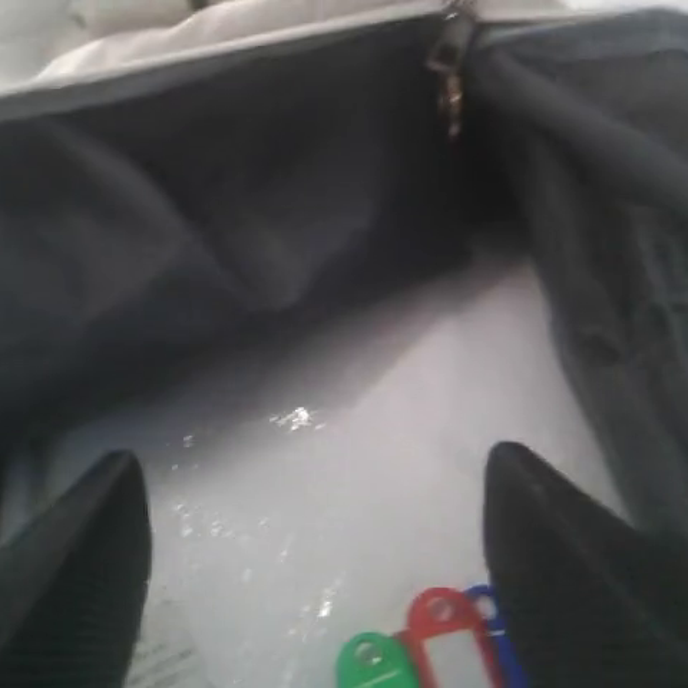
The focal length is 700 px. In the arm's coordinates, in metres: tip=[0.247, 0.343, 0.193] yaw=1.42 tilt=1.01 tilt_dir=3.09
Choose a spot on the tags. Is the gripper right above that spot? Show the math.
Tags: pixel (426, 652)
Going straight down, the gripper lands at: (362, 660)
Error right in the picture: about 0.019 m
Error up in the picture: about 0.002 m
Picture right, in the arm's axes = (cos(yaw), sin(yaw)) = (cos(1.42), sin(1.42)) = (0.150, 0.989)
Picture up, in the arm's axes = (-sin(yaw), cos(yaw)) = (-0.989, 0.150)
Move = error right * picture right + error up * picture up = 0.019 * (0.150, 0.989) + 0.002 * (-0.989, 0.150) = (0.001, 0.019) m
New position = tip + move = (0.247, 0.343) + (0.001, 0.019) = (0.248, 0.362) m
Distance to move = sqrt(0.001^2 + 0.019^2) = 0.019 m
Lined up (within 0.02 m)? 0.019 < 0.02, so yes
